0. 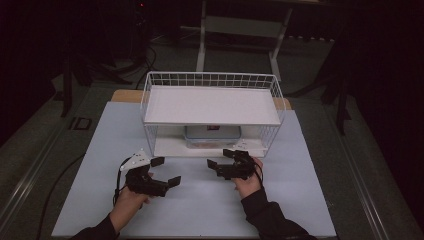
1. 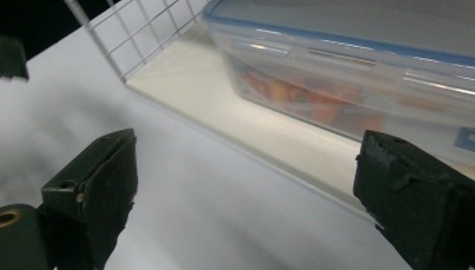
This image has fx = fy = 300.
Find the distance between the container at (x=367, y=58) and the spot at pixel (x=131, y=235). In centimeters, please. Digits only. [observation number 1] 16
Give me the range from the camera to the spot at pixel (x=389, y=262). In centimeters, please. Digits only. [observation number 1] 15
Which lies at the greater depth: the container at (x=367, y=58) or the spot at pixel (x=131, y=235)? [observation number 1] spot at pixel (x=131, y=235)
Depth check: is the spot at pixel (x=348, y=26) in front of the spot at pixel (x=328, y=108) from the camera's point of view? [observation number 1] yep
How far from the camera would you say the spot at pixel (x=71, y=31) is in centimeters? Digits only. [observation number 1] 49
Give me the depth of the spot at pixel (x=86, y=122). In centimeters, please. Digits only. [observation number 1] 28
